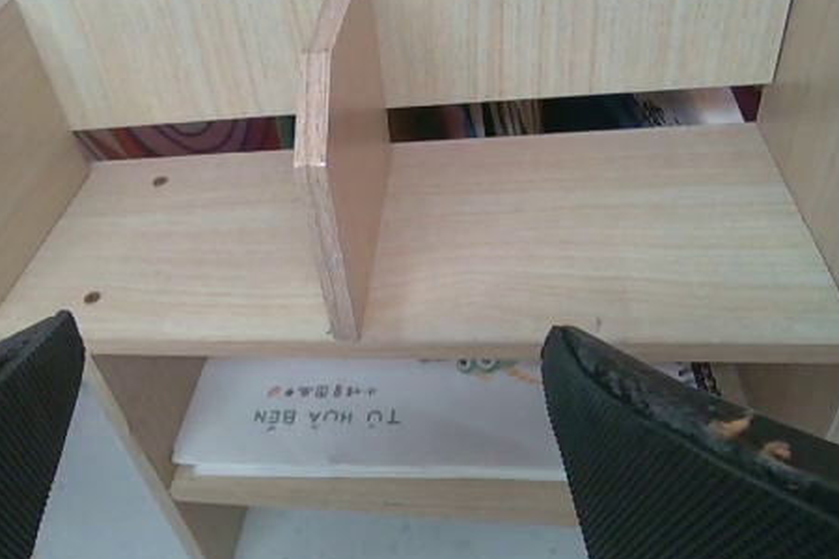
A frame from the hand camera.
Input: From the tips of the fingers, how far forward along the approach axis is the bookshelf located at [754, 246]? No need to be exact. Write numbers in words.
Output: Eleven centimetres.
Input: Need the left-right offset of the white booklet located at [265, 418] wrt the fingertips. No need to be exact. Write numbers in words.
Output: Left three centimetres.
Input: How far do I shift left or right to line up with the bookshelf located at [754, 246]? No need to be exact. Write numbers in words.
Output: Right eighteen centimetres.
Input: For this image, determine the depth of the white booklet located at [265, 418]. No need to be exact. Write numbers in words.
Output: Forty-two centimetres.
